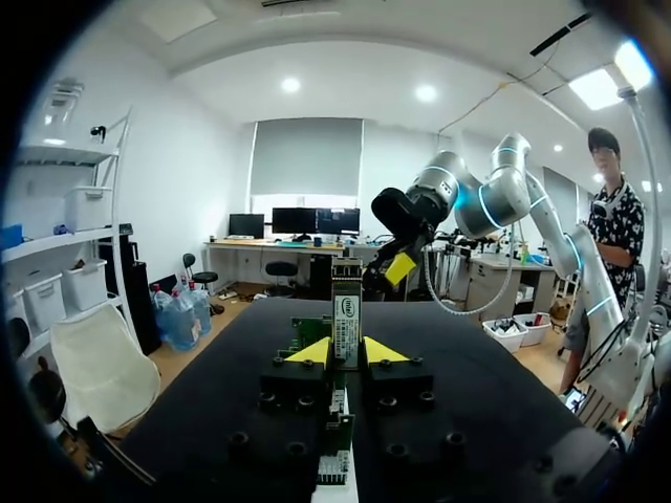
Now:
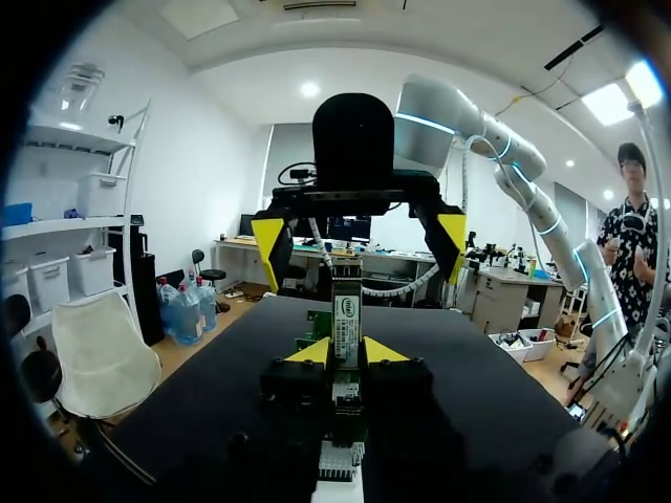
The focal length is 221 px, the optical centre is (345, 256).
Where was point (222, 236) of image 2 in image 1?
[212, 237]
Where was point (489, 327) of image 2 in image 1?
[483, 314]
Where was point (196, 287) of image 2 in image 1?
[189, 291]
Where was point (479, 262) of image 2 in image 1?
[470, 249]
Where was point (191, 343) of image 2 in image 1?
[188, 348]
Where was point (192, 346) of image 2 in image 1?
[189, 351]
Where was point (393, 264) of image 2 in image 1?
hidden
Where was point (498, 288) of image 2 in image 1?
[491, 275]
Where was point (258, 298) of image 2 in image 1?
[252, 297]
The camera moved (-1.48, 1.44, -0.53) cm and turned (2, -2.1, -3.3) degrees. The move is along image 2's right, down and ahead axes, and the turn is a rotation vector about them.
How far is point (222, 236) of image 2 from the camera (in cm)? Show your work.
In image 1: (212, 237)
Lens distortion: too large to triangulate
Depth ≈ 260.9 cm
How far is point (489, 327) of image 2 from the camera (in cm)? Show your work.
In image 1: (483, 314)
Lens distortion: too large to triangulate
Depth ≈ 163.5 cm
